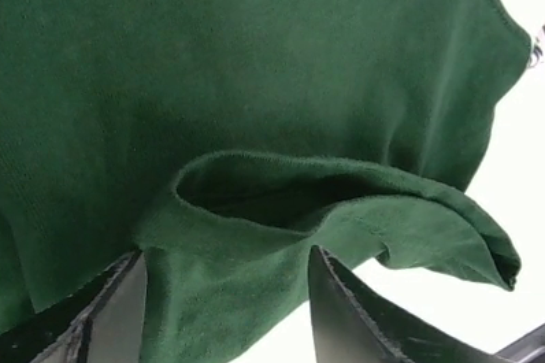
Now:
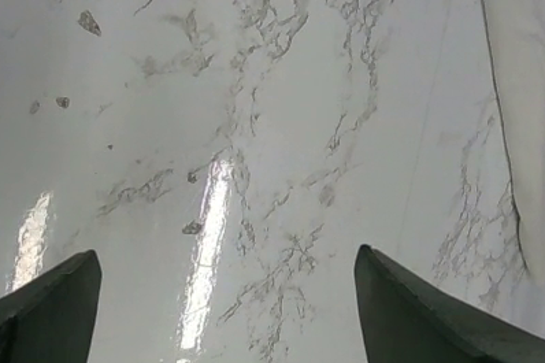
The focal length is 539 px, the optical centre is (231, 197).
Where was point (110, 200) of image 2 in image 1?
hidden
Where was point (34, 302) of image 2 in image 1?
on the gripper
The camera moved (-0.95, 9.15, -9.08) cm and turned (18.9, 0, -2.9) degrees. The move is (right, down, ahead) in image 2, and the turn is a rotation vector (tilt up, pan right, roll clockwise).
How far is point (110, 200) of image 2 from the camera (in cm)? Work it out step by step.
In image 1: hidden, so can't triangulate
Depth by eye ~ 23.4 cm
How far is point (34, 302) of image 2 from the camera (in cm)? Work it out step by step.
In image 1: it moves with the camera, so can't triangulate
Depth by eye ~ 10.5 cm
